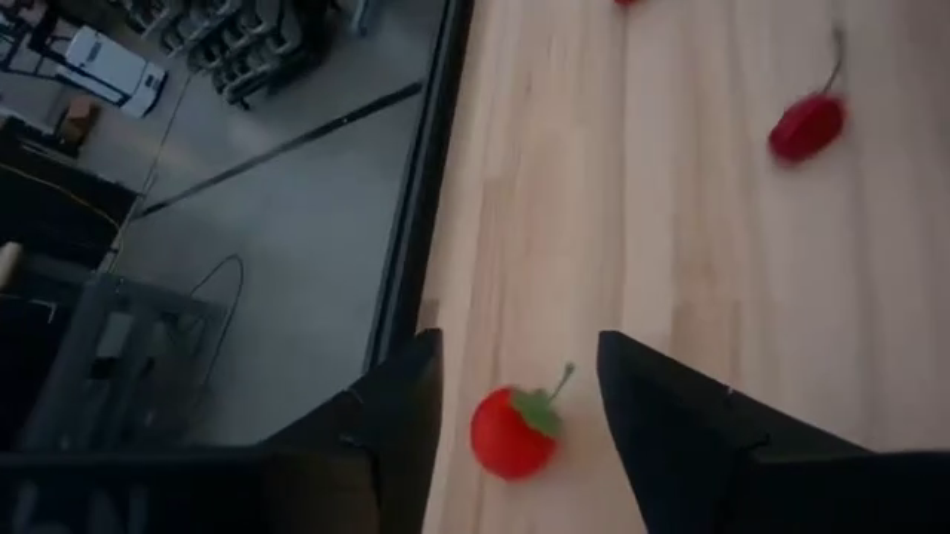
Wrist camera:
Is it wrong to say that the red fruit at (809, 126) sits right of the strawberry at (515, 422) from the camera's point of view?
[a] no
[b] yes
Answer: [a] no
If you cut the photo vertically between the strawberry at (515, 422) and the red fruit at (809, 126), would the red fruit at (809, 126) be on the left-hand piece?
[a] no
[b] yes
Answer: [a] no
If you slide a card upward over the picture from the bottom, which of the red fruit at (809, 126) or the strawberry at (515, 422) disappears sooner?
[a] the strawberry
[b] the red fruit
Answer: [a] the strawberry
